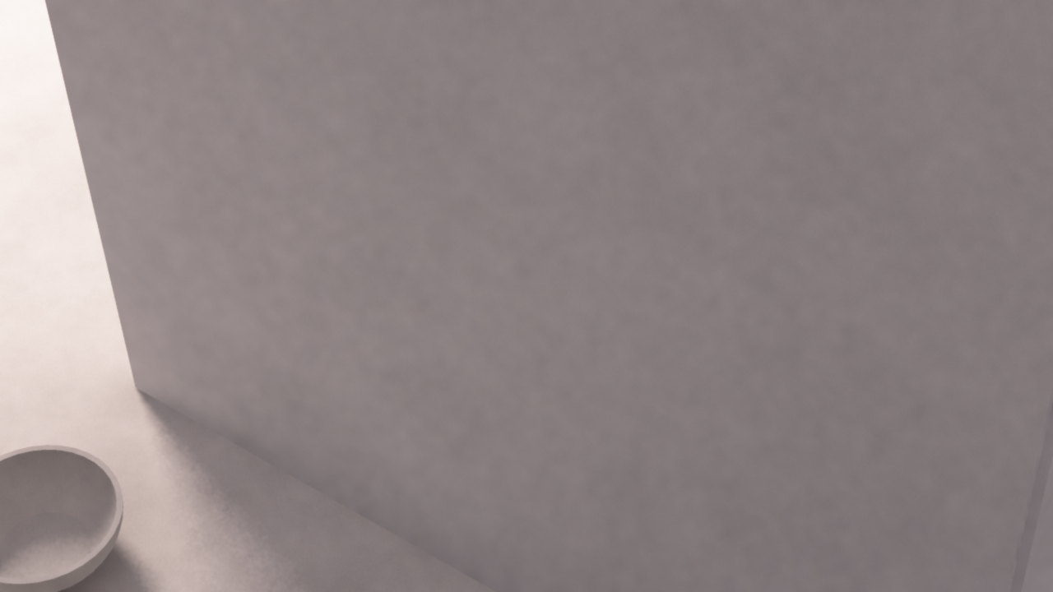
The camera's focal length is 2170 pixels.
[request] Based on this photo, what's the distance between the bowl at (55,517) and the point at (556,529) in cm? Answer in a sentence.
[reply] I get 27.0 cm.
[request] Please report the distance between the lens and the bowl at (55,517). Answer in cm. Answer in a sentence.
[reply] Its depth is about 108.3 cm.
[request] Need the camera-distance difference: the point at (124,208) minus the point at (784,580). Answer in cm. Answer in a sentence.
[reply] The gap is 13.9 cm.
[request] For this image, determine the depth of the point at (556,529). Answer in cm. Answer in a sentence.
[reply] I'd say 97.9 cm.
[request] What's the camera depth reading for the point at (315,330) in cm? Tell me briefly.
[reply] Roughly 99.8 cm from the viewpoint.
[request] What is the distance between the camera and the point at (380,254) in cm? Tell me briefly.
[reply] 92.6 cm or so.
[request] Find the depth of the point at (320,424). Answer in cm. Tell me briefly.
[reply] Somewhere near 105.1 cm.
